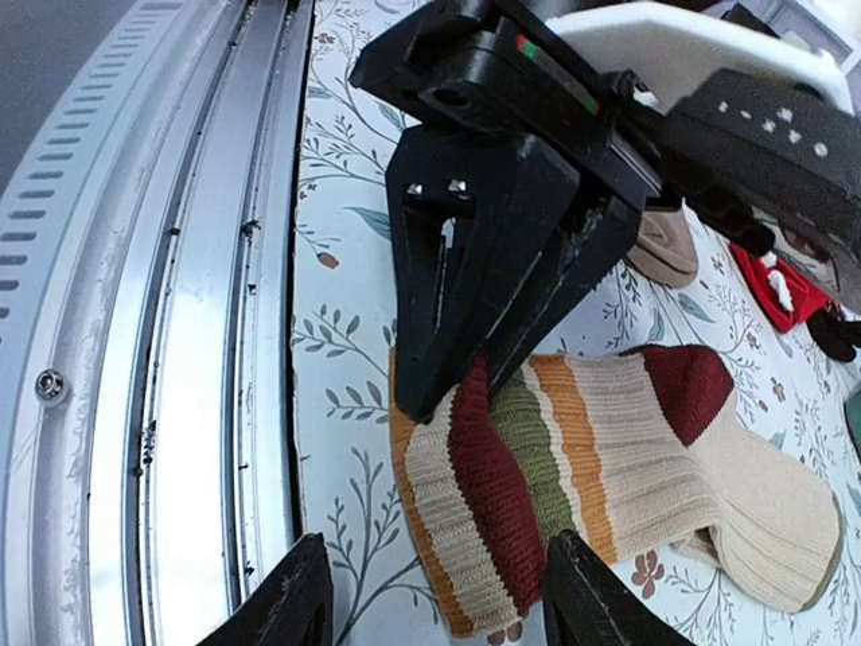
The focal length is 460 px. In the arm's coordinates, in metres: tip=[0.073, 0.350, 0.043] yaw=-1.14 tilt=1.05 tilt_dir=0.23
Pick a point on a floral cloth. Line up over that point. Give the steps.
Floral cloth: at (794, 390)
Going straight down, the gripper lands at: (418, 558)
Gap right in the picture ≈ 0.264 m
Gap up in the picture ≈ 0.080 m
Picture right, in the arm's axes = (cos(yaw), sin(yaw)) = (cos(-1.14), sin(-1.14)) = (0.418, -0.909)
Picture up, in the arm's axes = (-sin(yaw), cos(yaw)) = (0.909, 0.418)
Move = gap right × picture right + gap up × picture up = 0.264 × (0.418, -0.909) + 0.080 × (0.909, 0.418) = (0.183, -0.207) m
Target = tip + move = (0.073, 0.350) + (0.183, -0.207) = (0.256, 0.143) m
Length of the move = √(0.183² + (-0.207)²) = 0.276 m
Lined up before moving (within 0.02 m)? 0.276 ≥ 0.02, so no
